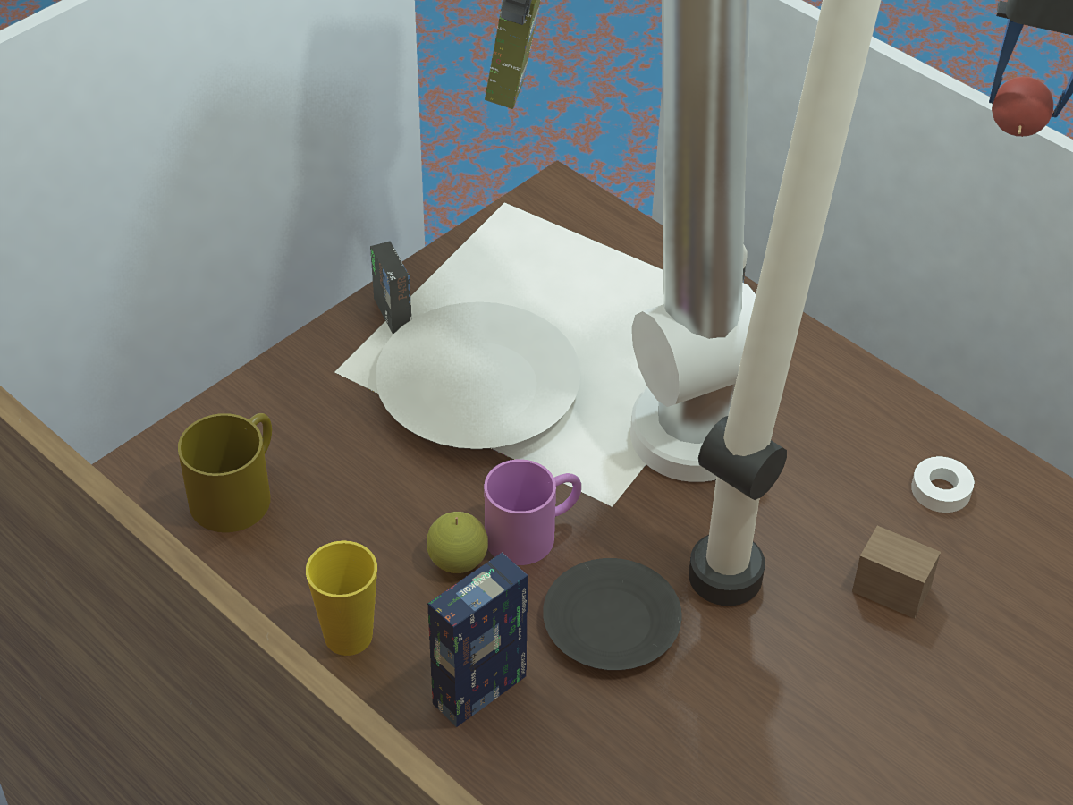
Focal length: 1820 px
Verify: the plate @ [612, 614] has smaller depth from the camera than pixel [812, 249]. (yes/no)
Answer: no
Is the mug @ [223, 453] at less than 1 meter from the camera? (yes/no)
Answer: no
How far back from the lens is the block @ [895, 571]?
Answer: 1.87 meters
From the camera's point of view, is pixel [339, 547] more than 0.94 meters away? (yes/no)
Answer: yes
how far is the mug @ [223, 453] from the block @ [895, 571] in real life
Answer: 0.74 meters
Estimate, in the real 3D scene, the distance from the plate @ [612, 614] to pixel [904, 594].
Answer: 0.30 meters
